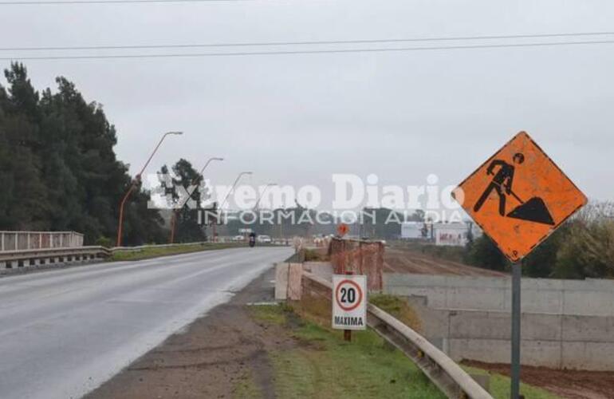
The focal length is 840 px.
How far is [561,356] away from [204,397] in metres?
17.1

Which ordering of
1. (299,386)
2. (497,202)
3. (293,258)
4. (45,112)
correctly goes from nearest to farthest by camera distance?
(497,202), (299,386), (293,258), (45,112)

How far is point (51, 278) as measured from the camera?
28234mm

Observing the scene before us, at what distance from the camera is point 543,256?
177ft

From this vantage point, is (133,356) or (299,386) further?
(133,356)

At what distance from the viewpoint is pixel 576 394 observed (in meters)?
19.0

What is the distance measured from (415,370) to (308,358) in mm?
1741

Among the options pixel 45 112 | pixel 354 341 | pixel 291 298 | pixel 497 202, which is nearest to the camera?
pixel 497 202

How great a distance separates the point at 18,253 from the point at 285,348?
2426 centimetres

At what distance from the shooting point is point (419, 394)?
9656 mm

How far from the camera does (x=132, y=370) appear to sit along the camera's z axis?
35.9 feet

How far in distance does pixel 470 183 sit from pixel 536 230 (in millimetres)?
734

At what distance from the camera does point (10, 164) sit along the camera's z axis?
221ft

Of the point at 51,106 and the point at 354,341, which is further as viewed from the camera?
the point at 51,106

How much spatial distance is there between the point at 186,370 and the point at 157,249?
5247 centimetres

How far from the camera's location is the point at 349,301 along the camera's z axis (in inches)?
546

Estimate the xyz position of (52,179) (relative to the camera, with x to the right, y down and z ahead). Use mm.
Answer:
(-23035, -1766, 76375)

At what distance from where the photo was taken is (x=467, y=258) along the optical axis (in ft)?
235

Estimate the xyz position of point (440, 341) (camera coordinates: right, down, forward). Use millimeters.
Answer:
(2246, 2380, 14203)

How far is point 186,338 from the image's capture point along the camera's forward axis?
14.2 metres

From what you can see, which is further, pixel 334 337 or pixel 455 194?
pixel 334 337

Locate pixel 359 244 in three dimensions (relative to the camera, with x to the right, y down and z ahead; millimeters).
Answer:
(1700, 1467, 27500)

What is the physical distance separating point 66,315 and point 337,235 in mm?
20593
